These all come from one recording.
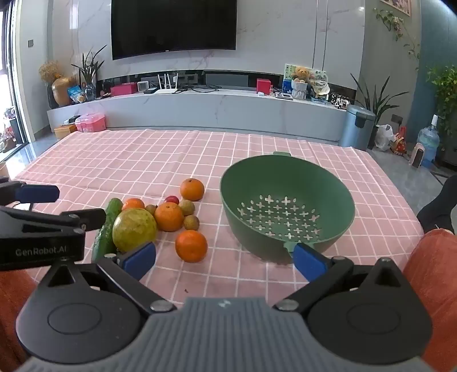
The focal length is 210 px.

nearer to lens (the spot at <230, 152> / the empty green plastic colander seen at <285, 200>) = empty green plastic colander seen at <285, 200>
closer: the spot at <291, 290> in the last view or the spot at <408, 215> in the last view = spot at <291, 290> in the last view
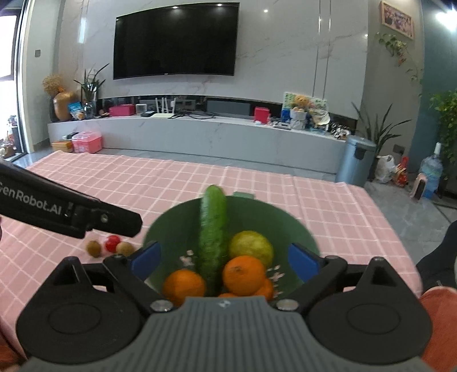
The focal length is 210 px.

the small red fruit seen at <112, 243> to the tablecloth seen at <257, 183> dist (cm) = 35
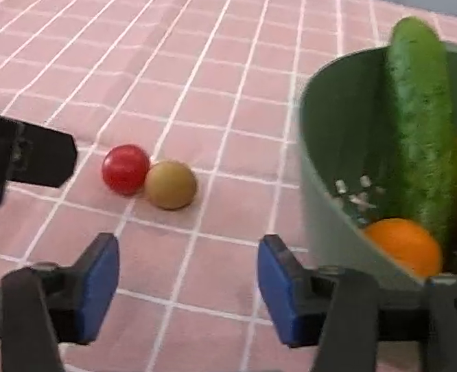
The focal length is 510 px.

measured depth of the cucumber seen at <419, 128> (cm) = 23
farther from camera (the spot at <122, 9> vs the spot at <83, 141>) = spot at <122, 9>
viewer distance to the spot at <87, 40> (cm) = 41
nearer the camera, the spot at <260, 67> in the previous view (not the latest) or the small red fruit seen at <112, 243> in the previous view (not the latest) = small red fruit seen at <112, 243> in the previous view (not the latest)
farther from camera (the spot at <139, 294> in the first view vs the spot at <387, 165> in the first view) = spot at <387, 165> in the first view
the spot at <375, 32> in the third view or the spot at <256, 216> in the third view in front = spot at <256, 216> in the third view
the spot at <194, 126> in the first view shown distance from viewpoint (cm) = 178
